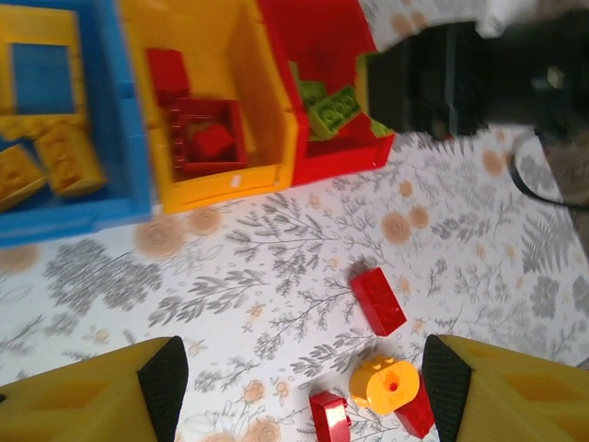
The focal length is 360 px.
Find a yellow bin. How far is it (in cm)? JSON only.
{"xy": [267, 110], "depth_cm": 33.3}
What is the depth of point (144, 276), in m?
0.305
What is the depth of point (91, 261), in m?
0.292
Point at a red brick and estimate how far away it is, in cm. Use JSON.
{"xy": [377, 299], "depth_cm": 36.6}
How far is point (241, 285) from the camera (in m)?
0.336
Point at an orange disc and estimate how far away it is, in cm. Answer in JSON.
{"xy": [386, 385], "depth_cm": 33.6}
